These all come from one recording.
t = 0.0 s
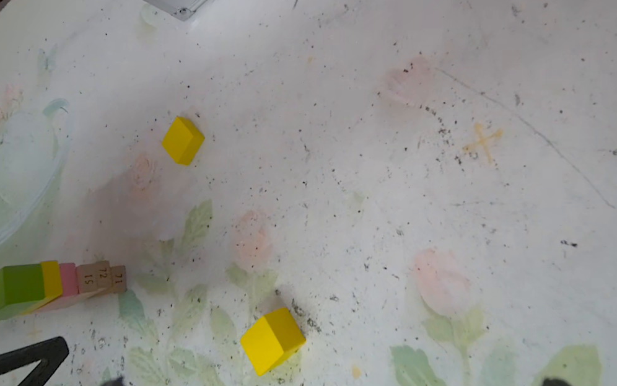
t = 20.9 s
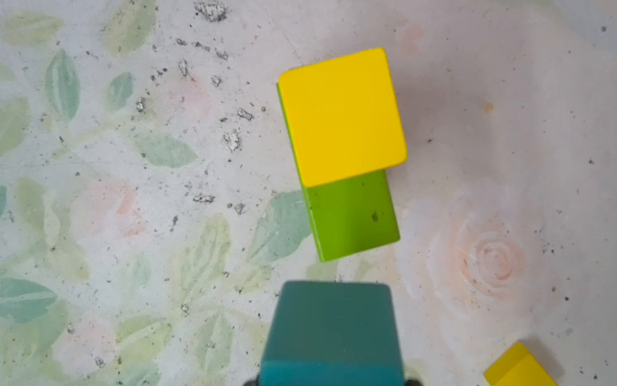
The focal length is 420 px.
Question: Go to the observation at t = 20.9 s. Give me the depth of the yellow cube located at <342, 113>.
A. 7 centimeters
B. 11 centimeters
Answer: B

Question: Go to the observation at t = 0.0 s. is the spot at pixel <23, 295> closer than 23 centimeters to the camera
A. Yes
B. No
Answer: B

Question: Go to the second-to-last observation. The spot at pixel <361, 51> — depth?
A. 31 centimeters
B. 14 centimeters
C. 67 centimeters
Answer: A

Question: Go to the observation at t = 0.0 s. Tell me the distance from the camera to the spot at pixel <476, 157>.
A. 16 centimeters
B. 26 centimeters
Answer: B

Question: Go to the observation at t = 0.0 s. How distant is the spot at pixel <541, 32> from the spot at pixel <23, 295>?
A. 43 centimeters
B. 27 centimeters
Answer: A

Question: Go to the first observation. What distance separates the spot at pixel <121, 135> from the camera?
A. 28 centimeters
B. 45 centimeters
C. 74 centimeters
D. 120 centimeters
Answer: B

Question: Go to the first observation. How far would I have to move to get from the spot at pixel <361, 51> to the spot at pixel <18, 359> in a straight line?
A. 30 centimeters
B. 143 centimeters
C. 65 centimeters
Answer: A

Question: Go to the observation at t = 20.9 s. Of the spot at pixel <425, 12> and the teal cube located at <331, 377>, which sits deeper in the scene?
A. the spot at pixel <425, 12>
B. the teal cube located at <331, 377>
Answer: A

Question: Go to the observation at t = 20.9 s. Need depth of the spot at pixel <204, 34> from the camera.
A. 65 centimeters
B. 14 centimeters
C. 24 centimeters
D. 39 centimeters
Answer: C

